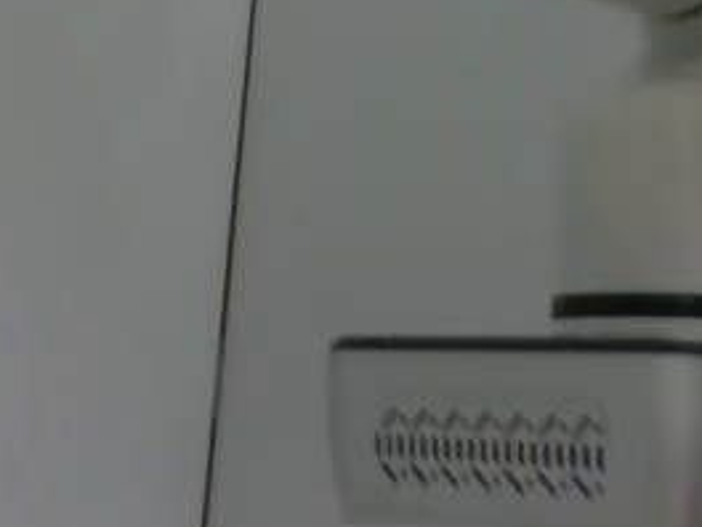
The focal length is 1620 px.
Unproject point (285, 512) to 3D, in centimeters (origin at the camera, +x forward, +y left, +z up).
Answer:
(87.6, 3.5, -13.2)

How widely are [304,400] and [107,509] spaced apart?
0.125 meters

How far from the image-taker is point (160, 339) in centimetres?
81.2

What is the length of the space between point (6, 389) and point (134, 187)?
120mm

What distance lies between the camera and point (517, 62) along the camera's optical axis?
80.0 cm

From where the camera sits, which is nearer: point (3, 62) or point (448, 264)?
point (3, 62)

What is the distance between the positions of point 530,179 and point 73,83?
0.240 m

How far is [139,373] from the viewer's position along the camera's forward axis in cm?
79.8

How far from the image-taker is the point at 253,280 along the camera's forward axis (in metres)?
0.861

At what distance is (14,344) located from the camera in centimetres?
69.4

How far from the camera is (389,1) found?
81.4 cm

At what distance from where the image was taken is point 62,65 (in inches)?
27.03

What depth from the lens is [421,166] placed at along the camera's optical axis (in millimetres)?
823

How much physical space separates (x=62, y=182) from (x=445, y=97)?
0.211 metres

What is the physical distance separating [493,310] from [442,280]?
0.029m

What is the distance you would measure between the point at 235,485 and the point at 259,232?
0.139 metres

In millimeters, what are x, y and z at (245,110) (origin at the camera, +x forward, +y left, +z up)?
(848, 55, 81)

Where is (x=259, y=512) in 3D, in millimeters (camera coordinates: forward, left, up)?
(881, 49, -133)

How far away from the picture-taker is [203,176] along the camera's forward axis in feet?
2.701
